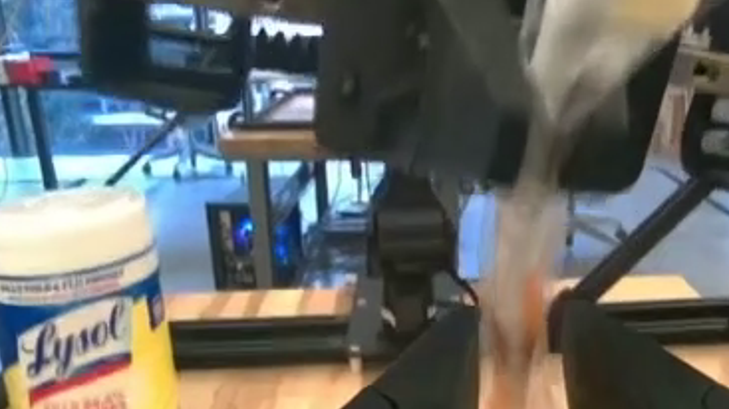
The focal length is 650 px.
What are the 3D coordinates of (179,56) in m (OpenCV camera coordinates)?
(-0.044, -0.036, 0.165)

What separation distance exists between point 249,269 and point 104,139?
7.018 feet

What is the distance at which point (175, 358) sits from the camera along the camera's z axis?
0.67 metres

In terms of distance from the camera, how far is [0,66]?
4189mm

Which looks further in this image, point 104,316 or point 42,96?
point 42,96

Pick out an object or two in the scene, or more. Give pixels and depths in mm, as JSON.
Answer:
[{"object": "blurred brush", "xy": [523, 322], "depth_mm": 99}]

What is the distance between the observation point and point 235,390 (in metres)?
0.63

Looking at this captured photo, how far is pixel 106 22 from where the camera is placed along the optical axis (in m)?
0.16

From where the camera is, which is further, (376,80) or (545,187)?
(376,80)

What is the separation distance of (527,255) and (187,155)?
4388mm

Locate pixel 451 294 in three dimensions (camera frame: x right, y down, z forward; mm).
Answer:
(92, 93, 660)

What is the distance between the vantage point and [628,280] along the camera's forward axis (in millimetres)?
768

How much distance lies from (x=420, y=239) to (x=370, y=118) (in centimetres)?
47.1

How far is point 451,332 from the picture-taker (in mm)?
91

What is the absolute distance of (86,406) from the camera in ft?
1.51

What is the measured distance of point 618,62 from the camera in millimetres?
71

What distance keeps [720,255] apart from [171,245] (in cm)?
271.9
